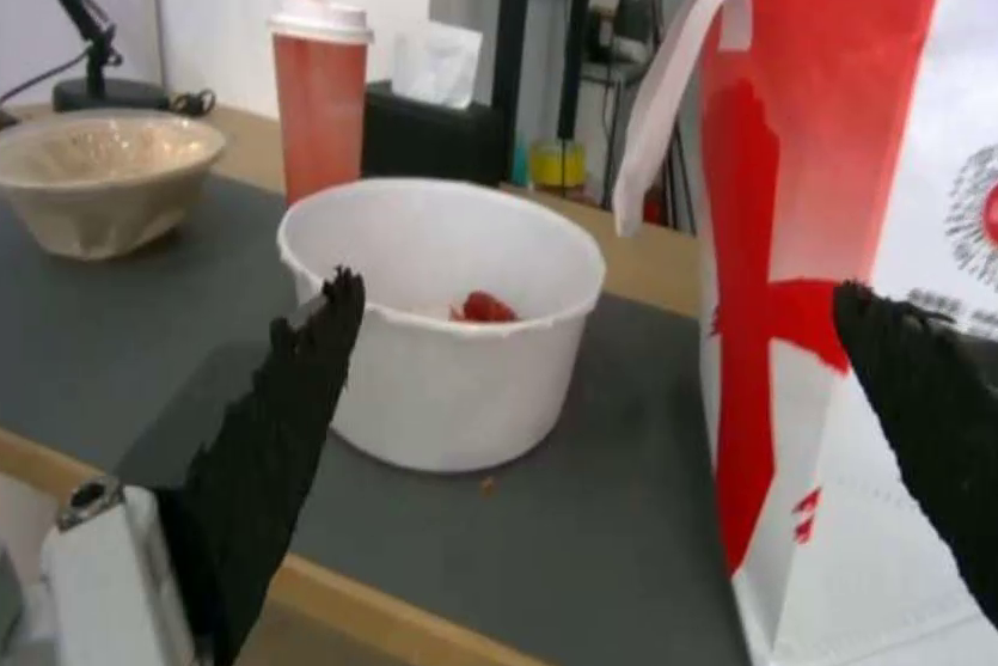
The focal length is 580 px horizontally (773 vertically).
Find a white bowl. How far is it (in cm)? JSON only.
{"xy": [446, 396], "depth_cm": 33.8}
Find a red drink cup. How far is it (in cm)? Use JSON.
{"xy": [323, 41], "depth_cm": 47.5}
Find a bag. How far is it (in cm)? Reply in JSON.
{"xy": [916, 79], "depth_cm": 22.1}
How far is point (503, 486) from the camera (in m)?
0.377
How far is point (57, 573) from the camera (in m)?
0.061
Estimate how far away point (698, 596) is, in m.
0.328
